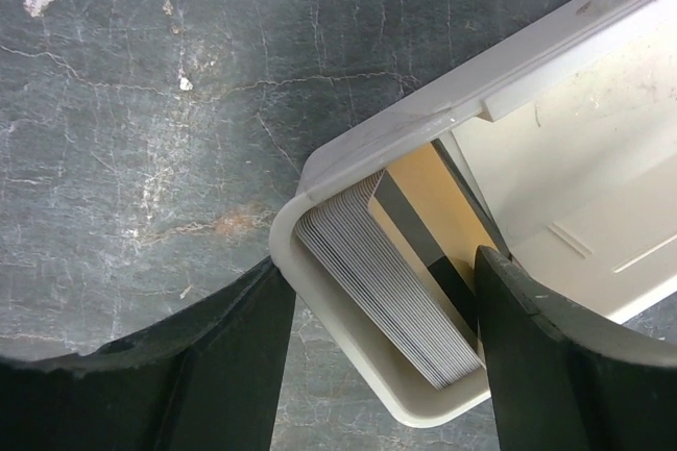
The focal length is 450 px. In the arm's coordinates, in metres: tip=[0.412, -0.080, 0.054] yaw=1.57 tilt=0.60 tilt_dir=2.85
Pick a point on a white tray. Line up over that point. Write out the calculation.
White tray: pixel (642, 164)
Spot straight below the gripper: (384, 258)
Offset right in the picture ≈ 0.121 m
Offset up in the picture ≈ 0.018 m
Picture right, in the arm's axes = (cos(yaw), sin(yaw)) = (cos(1.57), sin(1.57)) = (0.001, 1.000)
Picture up, in the arm's axes = (-sin(yaw), cos(yaw)) = (-1.000, 0.001)
Move = offset right · picture right + offset up · picture up = 0.121 · (0.001, 1.000) + 0.018 · (-1.000, 0.001) = (-0.018, 0.121) m
Target = tip + move = (0.412, -0.080) + (-0.018, 0.121) = (0.394, 0.041) m
Distance to move = √((-0.018)² + 0.121²) = 0.122 m
Lined up before moving (within 0.02 m)? 0.122 ≥ 0.02, so no
